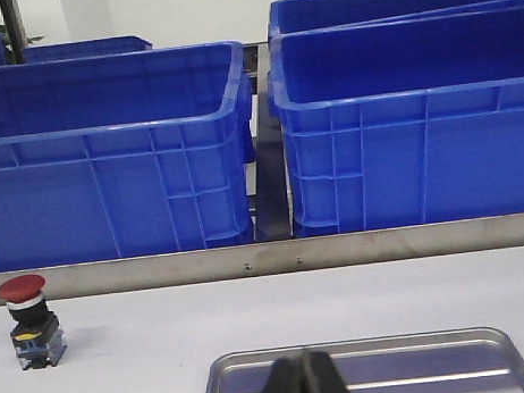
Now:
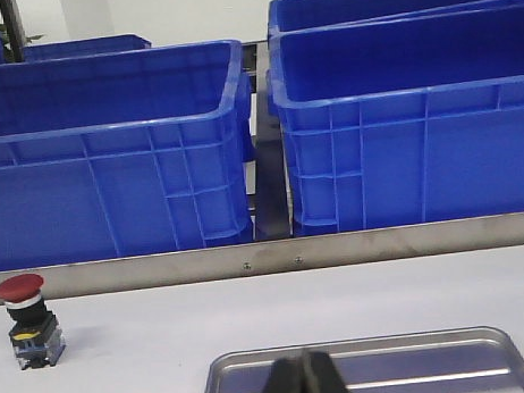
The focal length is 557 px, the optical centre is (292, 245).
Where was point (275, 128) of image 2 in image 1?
[275, 130]
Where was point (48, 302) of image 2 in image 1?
[49, 303]
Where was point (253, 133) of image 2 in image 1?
[254, 134]
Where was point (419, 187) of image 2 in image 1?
[419, 189]
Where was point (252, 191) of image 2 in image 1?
[252, 192]
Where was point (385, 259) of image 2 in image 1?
[385, 260]
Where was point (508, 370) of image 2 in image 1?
[508, 371]
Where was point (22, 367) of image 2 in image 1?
[23, 367]
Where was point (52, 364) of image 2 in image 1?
[54, 364]
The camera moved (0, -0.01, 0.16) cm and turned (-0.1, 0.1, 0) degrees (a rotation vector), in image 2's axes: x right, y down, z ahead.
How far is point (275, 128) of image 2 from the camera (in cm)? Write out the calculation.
Same point in image 1: (275, 130)
Lens distortion: small
Corrected for the turn = (275, 130) rotated by (0.1, -0.1, 0) degrees = (274, 129)
Shift in x = 274 - 275 = -1 px, too small to triangulate
Depth ≈ 91.6 cm
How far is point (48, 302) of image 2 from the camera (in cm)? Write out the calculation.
Same point in image 1: (49, 303)
Lens distortion: small
Corrected for the turn = (49, 303) rotated by (0.1, -0.1, 0) degrees = (48, 302)
Shift in x = 48 - 48 = 0 px, too small to triangulate
Depth ≈ 60.1 cm
